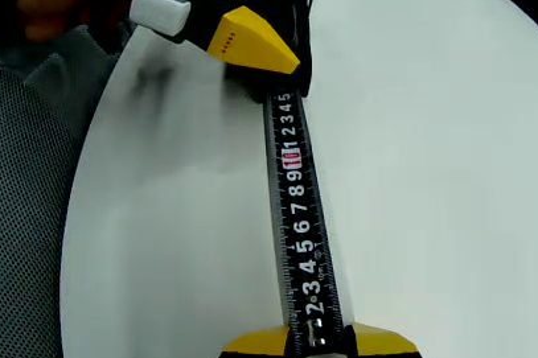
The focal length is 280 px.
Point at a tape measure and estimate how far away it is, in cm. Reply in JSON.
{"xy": [303, 250], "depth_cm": 12.7}
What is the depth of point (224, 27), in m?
0.122
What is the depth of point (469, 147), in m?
0.166
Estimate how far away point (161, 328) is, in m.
0.124
